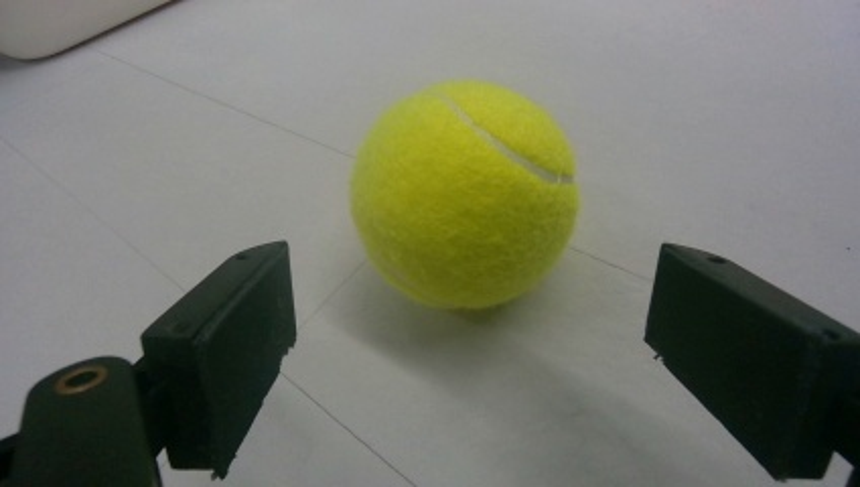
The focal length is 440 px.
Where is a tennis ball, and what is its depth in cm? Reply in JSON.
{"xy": [467, 197], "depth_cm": 10.4}
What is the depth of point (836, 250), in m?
0.143
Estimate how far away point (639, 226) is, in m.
0.160
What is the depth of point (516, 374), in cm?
13.0
